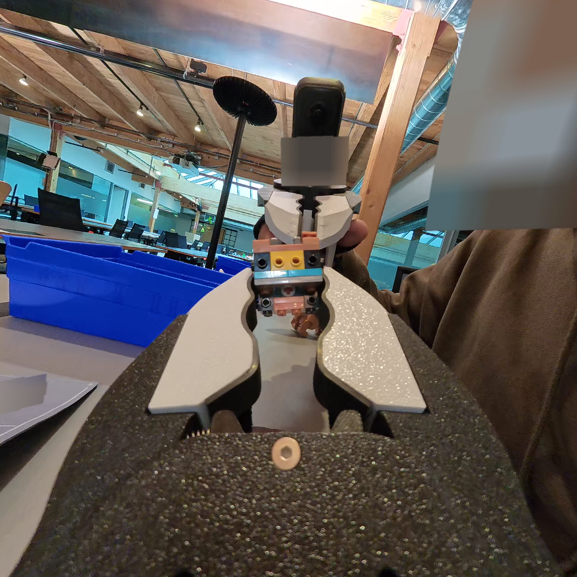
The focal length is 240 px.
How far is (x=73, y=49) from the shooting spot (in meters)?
3.124

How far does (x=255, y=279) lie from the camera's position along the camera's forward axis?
0.379 feet

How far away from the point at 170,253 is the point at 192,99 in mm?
2820

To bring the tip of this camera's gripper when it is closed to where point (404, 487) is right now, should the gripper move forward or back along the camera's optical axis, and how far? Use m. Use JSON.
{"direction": "back", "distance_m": 0.099}

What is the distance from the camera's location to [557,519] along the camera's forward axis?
0.172 meters

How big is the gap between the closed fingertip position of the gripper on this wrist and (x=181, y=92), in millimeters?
5608

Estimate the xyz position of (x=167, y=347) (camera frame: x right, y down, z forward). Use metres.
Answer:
(-0.040, 0.019, 0.079)

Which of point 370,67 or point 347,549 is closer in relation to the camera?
point 347,549

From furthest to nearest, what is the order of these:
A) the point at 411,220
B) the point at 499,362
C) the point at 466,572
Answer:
the point at 411,220
the point at 499,362
the point at 466,572

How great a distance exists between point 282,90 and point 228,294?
426.0 centimetres

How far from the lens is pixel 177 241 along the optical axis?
15.236 ft

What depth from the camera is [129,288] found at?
302 millimetres

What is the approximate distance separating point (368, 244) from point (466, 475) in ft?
6.039

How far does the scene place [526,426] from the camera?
20.2cm

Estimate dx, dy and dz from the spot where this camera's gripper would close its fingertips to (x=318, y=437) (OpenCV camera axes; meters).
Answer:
(0.007, 0.042, -0.092)

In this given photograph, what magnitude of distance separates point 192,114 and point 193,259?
9.932ft

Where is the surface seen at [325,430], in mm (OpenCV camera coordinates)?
(38, 147, 250)

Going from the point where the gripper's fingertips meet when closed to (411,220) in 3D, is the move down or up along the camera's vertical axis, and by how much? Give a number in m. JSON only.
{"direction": "up", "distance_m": 1.390}

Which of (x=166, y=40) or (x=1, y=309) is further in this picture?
(x=166, y=40)

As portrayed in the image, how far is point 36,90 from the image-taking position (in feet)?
16.293

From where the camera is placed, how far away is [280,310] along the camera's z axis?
0.408 feet

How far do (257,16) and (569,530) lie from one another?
110.89 inches

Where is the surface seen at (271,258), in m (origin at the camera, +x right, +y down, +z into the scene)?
(-0.008, -0.014, 0.116)

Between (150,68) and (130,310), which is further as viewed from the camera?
(150,68)

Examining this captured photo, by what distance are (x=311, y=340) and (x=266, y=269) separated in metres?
0.461

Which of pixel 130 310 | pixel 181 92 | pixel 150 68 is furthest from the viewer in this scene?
pixel 181 92

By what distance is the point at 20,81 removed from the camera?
15.407 feet
